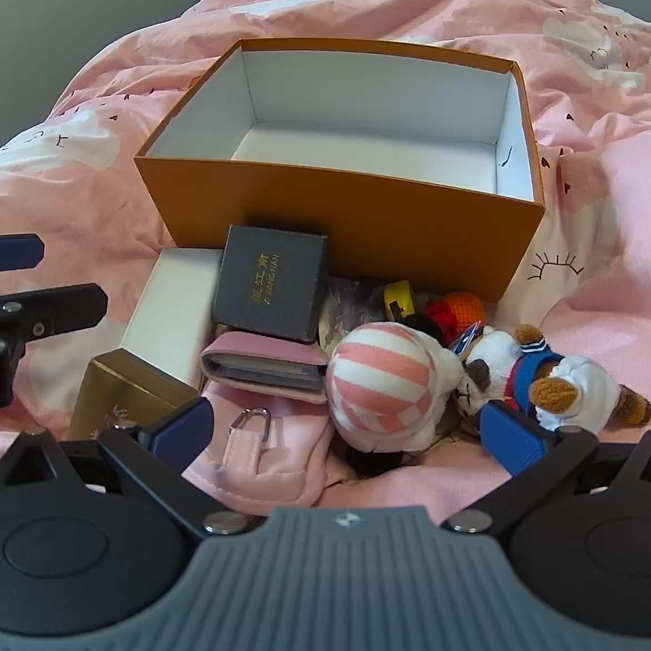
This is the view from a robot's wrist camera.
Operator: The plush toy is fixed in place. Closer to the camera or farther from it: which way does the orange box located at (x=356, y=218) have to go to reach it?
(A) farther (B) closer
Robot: B
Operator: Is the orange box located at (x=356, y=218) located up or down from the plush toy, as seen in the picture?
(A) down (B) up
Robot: B
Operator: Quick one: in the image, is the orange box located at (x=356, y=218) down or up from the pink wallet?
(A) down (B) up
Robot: B
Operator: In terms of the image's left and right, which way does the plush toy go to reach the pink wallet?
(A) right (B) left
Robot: B
